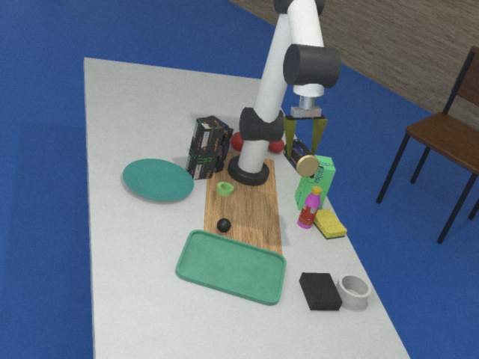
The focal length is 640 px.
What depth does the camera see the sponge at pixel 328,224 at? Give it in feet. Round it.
7
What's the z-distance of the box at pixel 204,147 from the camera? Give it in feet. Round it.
7
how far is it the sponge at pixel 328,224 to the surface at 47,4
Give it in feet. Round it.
11
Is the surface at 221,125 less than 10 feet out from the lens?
yes
